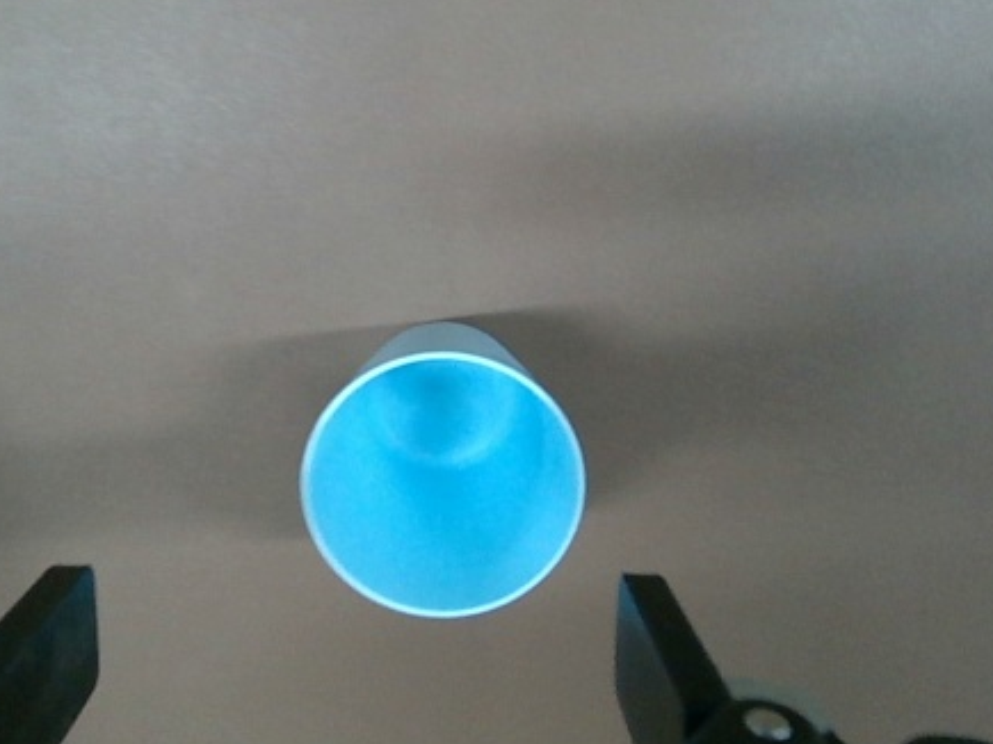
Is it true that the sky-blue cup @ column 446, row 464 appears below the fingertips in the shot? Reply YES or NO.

NO

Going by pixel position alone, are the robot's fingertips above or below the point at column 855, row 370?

below

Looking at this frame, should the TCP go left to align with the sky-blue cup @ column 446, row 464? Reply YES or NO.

NO

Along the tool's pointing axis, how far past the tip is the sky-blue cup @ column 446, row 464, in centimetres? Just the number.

15.9

